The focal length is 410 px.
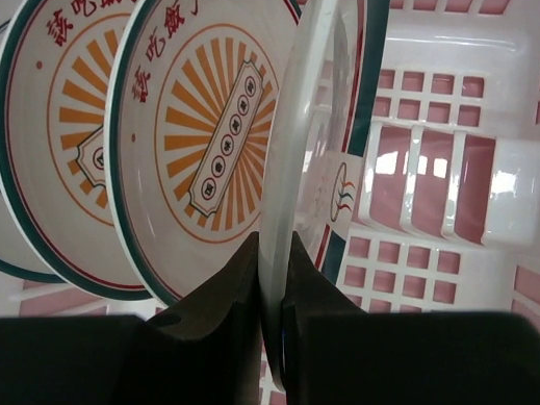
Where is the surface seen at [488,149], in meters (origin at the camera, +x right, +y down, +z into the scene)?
(0.126, -0.031, 0.229)

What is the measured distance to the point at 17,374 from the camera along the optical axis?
3.3cm

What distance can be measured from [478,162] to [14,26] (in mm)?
232

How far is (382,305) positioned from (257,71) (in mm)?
172

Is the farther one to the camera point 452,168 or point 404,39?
point 404,39

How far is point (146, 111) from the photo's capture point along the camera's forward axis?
0.159 metres

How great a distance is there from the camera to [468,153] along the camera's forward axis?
0.234 metres

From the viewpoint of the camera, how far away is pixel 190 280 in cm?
18.8

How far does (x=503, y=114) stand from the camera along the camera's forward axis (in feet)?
0.850

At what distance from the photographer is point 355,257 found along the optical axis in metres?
0.282

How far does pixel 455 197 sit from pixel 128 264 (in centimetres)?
18.5

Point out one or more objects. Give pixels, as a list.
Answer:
- dark green rim band (373,39)

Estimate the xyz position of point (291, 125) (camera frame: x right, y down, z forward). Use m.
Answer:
(0.005, -0.019, 0.099)

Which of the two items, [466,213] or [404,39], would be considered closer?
[466,213]

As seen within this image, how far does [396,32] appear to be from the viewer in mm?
274

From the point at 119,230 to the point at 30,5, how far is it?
3.53 inches

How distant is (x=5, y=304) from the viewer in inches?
9.02
